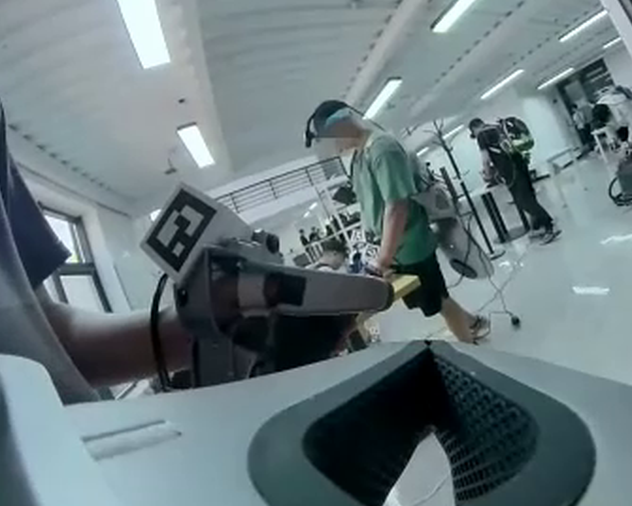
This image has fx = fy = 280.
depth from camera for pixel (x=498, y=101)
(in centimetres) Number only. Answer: 323.4
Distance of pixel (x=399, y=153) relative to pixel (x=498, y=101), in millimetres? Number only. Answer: 3605
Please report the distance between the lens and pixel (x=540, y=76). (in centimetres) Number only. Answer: 281.7
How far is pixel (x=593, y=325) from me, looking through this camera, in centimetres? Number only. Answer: 101.1
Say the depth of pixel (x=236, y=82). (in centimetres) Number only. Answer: 277.1
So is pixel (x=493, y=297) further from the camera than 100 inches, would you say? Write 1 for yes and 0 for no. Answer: 0
